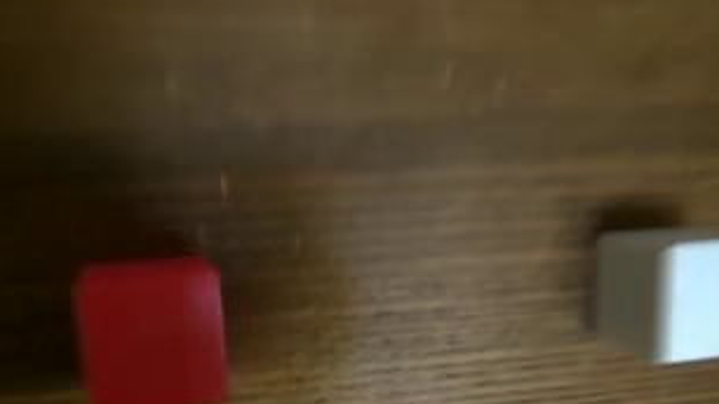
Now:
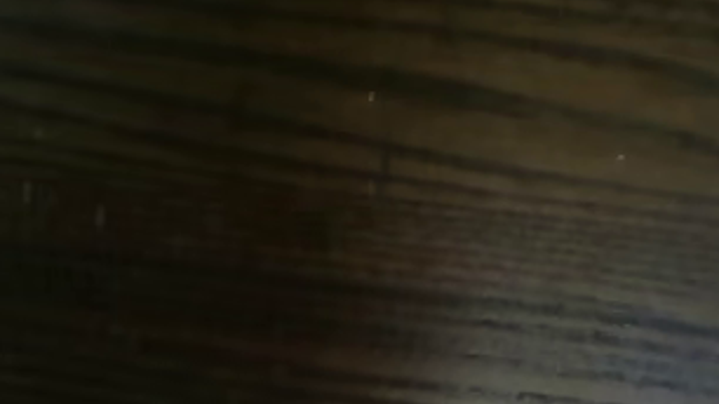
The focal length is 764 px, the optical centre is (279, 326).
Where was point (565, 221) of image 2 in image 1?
out of view
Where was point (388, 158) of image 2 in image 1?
[688, 18]
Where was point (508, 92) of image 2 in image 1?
out of view
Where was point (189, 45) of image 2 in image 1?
out of view
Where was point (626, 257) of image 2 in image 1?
out of view
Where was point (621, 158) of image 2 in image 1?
out of view
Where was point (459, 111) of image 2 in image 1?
out of view
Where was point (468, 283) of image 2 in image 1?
out of view
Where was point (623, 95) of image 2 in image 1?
out of view
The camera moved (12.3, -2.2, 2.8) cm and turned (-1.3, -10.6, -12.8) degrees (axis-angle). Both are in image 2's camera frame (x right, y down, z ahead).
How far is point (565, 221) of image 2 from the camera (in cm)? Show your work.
In image 1: out of view, so can't triangulate
Depth by eye ≈ 12.7 cm
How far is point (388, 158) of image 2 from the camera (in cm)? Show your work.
In image 1: (688, 18)
Lens distortion: small
With the camera's turn undone = (688, 18) rotated by (1.3, 10.6, 12.8) degrees = (970, 84)
Disparity in x = 970 − 388 = 582 px
Pixels from centre = 970 − 279 = 691 px
Depth = (focal length × move right − pixels from centre × move ahead) ÷ disparity = (764 × 12.3 − 691 × 2.8) ÷ 582 = (9397.2 − 1934.8) ÷ 582 = 7462.4 ÷ 582 = 12.8 cm
